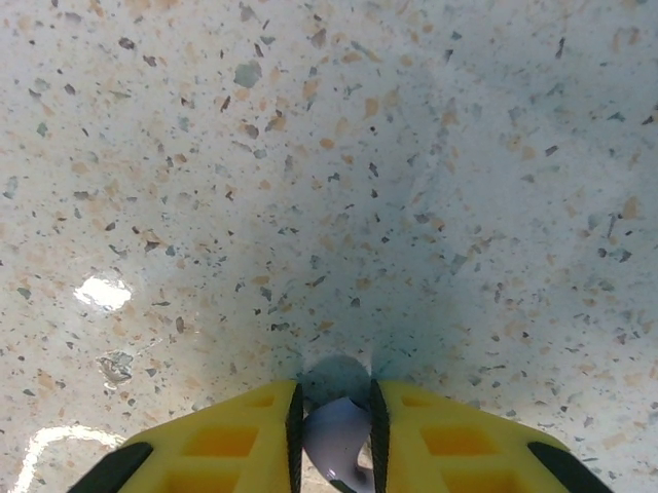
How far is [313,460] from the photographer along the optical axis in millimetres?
89

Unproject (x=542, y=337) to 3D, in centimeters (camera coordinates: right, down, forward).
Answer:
(4.6, 1.9, 8.6)

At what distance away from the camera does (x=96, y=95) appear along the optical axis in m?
0.075

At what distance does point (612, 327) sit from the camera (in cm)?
8.5

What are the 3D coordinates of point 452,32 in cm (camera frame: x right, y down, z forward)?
(2.1, -3.8, 6.9)

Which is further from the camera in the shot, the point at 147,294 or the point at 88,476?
the point at 147,294

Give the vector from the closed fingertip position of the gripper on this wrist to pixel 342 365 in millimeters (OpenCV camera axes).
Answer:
(1, -9, -3)

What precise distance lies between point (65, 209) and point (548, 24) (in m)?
0.098

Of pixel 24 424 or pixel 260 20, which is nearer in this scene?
pixel 260 20

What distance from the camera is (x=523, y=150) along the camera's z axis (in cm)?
7.5

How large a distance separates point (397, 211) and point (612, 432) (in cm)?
7.4

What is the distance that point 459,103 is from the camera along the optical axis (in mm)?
73

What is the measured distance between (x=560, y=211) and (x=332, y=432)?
65 mm

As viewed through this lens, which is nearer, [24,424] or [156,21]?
[156,21]

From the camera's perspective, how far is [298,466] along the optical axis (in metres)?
0.086

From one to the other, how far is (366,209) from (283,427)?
0.043 meters

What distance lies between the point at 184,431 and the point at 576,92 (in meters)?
0.090

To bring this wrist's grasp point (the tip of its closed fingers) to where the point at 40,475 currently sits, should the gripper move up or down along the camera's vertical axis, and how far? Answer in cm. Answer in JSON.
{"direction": "down", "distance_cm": 2.4}

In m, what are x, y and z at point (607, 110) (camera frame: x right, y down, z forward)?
(0.050, -0.025, 0.072)

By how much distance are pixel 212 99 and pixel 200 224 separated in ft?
0.080

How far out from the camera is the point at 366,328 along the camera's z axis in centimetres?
8.7

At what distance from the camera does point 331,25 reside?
0.070 m

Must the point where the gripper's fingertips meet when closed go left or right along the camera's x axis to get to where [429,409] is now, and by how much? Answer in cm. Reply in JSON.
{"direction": "right", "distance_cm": 1.7}

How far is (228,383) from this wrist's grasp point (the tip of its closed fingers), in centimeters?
2.5

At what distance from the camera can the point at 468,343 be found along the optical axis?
8.8cm
